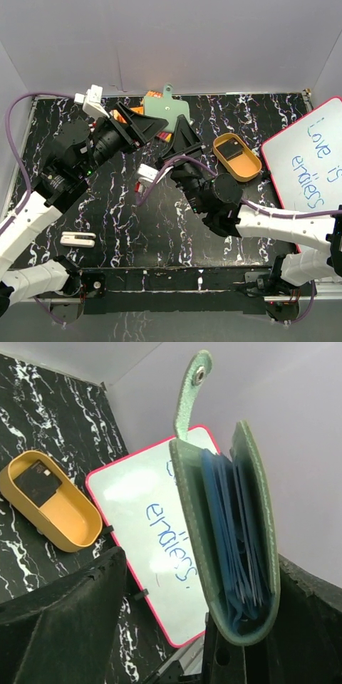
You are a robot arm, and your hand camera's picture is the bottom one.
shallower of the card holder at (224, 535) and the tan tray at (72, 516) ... the card holder
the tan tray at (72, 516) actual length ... 191 millimeters
